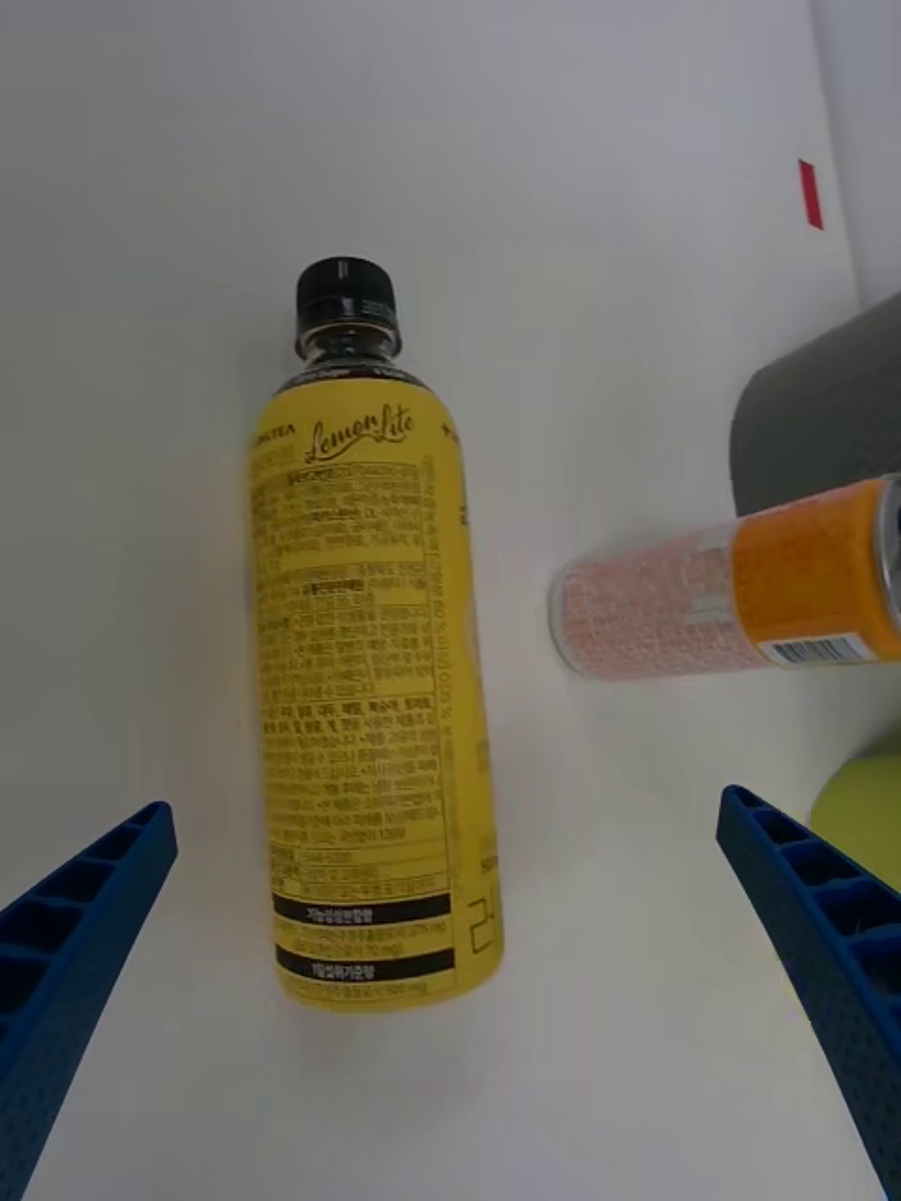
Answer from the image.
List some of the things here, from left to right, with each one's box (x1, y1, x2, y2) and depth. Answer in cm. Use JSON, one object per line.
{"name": "yellow bottle", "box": [252, 257, 503, 1011], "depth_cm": 18.3}
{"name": "orange and pink can", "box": [550, 479, 901, 681], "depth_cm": 20.6}
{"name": "dark gray cylinder", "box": [730, 295, 901, 516], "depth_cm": 34.4}
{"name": "yellow-green round object", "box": [809, 753, 901, 891], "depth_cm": 36.0}

